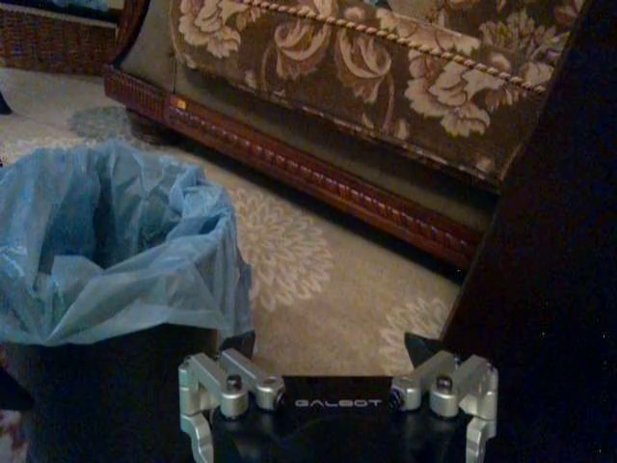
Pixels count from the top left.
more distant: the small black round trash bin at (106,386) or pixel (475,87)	Pixel (475,87)
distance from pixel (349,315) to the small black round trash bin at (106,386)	20.5 in
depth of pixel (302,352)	24.9 in
